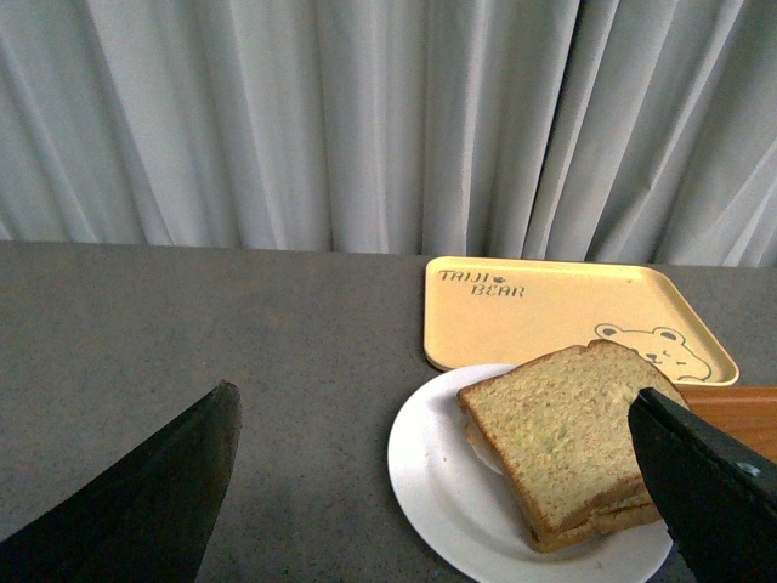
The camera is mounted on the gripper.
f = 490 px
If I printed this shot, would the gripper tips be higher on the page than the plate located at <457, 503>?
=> yep
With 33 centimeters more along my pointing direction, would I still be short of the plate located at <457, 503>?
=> nope
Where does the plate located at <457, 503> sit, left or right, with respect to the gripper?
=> right
